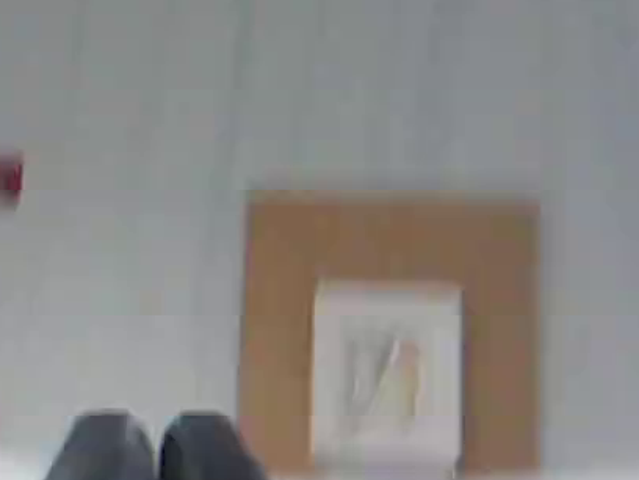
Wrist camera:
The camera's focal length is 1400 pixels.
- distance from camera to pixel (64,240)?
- 3.56 m
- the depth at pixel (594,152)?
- 3.53 m
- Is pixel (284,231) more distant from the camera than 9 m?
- nope
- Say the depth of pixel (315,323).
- 3.48 m
